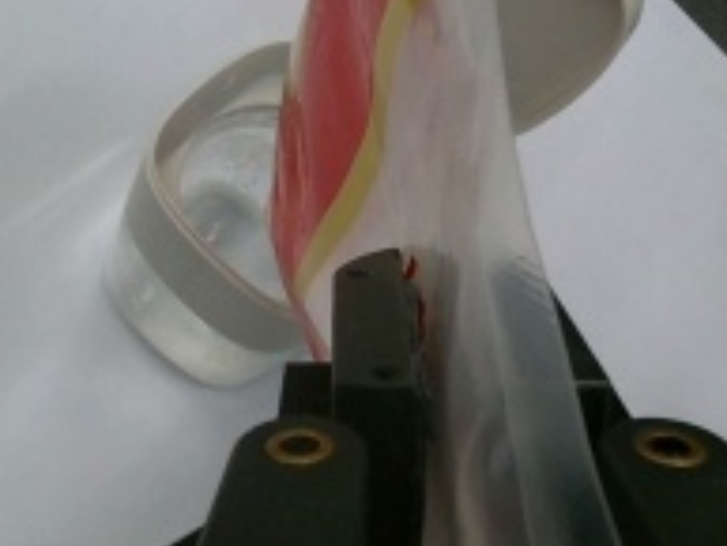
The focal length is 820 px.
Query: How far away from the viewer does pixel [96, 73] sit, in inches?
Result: Estimated at 12.6 inches.
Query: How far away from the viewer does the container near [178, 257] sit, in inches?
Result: Estimated at 8.6 inches.
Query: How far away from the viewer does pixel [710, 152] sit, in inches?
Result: Estimated at 17.2 inches.
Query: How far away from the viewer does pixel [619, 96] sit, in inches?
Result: Estimated at 16.8 inches.
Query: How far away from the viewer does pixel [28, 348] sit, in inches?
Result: Estimated at 11.0 inches.
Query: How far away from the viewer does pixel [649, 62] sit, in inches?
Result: Estimated at 17.3 inches.
